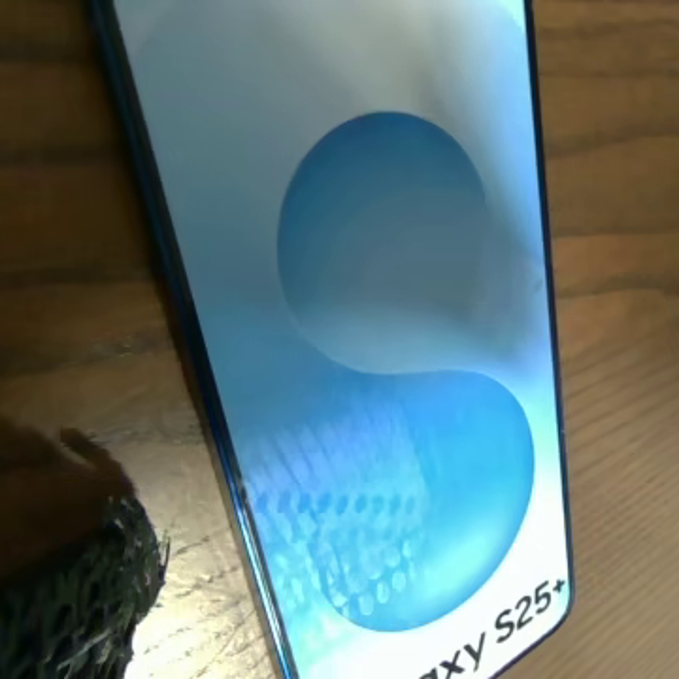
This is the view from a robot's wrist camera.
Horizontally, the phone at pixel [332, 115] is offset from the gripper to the left.
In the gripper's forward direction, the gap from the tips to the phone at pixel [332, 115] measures 24 mm.
